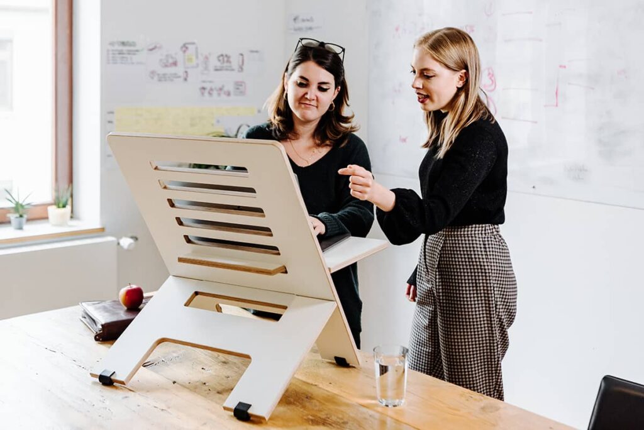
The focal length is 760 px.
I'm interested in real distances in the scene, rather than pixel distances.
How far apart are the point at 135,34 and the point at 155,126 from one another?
1.39 ft

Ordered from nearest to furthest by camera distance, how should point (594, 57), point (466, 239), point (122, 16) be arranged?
point (466, 239) < point (594, 57) < point (122, 16)

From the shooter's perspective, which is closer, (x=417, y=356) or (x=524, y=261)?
(x=417, y=356)

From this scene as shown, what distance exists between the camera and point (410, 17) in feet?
11.0

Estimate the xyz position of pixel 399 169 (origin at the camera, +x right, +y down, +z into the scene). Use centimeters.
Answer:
(36, -21, 351)

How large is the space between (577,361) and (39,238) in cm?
225

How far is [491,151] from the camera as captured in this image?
74.6 inches

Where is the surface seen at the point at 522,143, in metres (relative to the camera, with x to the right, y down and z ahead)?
(0.79, -0.28, 2.96)

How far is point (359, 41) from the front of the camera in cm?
363

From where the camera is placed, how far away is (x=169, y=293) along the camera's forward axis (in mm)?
1750

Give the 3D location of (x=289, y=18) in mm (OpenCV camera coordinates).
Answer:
(-168, -1021, 3932)

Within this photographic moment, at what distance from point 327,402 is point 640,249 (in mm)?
1546

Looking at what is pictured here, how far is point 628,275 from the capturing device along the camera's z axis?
2.65m

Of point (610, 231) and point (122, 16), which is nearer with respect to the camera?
point (610, 231)

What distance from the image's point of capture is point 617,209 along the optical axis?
2.66 metres

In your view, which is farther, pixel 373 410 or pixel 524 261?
pixel 524 261

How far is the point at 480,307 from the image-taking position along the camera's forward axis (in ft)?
6.63

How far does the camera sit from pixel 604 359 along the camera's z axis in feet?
9.05

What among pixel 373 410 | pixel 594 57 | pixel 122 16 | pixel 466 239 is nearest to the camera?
pixel 373 410

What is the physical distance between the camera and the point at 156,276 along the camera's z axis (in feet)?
12.0

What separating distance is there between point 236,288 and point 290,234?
26cm

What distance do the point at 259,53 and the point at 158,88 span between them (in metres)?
0.61

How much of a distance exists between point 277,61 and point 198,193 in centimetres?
249
